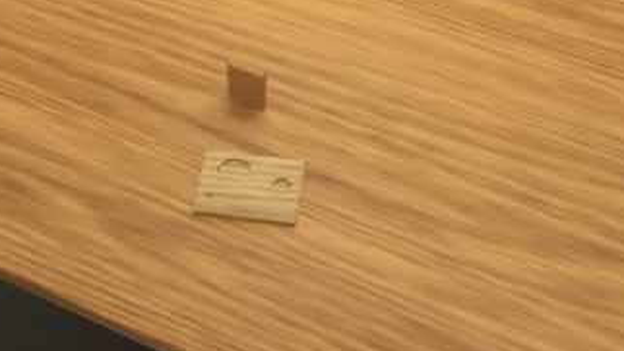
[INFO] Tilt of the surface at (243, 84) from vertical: 0°
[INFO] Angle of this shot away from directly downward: 32°
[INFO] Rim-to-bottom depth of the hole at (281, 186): 0.2 inches
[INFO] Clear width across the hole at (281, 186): 0.8 inches
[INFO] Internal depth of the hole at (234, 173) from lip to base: 0.2 inches
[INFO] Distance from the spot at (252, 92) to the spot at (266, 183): 3.9 inches
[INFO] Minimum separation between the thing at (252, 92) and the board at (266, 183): 2.3 inches
